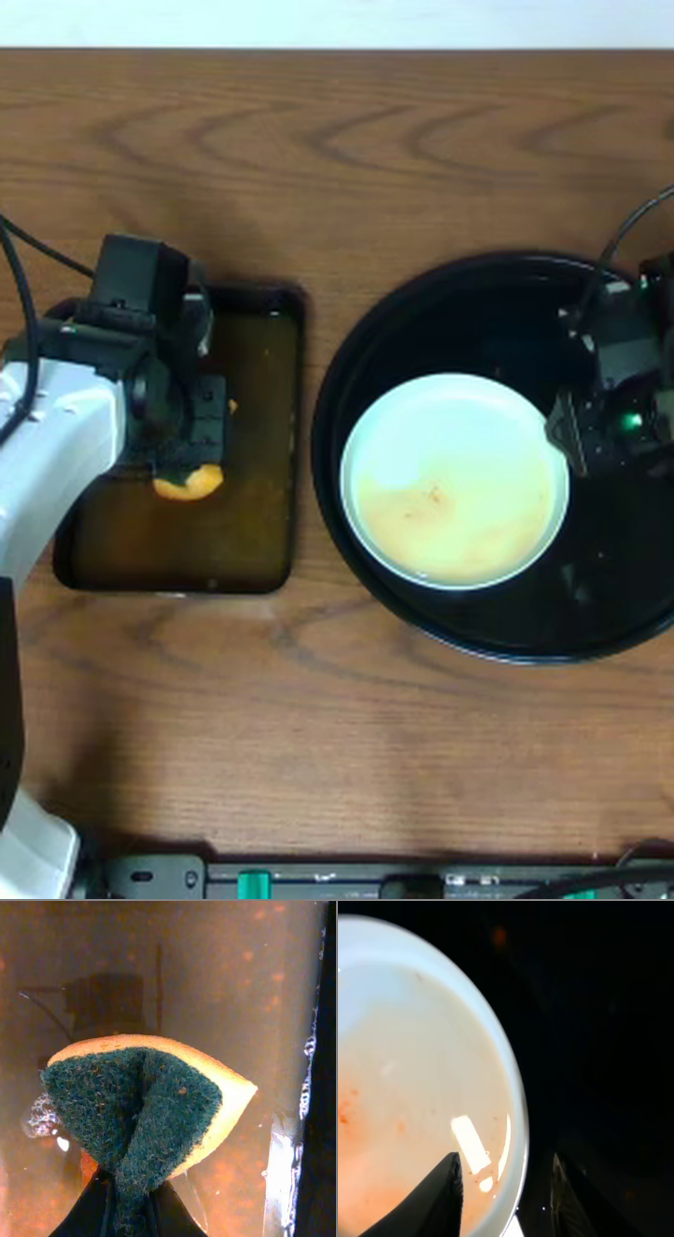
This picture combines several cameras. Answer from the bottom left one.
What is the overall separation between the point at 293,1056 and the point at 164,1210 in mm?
99

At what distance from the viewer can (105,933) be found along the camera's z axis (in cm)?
11.1

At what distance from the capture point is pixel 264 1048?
0.441ft

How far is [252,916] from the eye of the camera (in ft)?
0.397

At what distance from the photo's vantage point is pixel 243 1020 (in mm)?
129

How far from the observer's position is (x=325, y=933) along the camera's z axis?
12.9cm

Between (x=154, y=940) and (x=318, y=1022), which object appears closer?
(x=154, y=940)

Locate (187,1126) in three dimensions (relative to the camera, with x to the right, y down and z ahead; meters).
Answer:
(0.005, 0.015, 0.079)

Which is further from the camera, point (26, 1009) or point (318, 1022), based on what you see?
point (318, 1022)

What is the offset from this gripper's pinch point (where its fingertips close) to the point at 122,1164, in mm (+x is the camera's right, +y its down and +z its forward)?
(2, -9, -17)

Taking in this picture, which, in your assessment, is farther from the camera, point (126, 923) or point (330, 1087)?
point (330, 1087)

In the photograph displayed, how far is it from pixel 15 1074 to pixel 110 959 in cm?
5.9

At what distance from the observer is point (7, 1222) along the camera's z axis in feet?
0.421

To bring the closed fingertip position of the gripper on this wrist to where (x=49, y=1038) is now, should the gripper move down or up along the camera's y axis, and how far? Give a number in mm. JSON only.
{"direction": "up", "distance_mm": 46}

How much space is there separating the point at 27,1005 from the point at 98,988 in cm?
2.8

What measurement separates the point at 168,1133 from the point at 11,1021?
7.6cm

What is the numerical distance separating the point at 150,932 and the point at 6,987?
0.191ft

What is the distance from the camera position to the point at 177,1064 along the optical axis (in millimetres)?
83

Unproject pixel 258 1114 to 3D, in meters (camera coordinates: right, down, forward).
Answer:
(0.039, 0.020, 0.141)

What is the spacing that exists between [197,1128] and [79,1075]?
0.035 meters

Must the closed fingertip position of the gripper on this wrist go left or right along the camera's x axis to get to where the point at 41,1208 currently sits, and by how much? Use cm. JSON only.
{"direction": "left", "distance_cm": 4.4}

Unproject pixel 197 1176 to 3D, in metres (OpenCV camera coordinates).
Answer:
(0.013, 0.050, 0.142)

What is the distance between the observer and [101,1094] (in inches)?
3.25

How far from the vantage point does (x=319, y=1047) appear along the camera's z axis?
0.138 metres

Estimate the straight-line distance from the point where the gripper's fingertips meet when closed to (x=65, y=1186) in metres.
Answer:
0.052
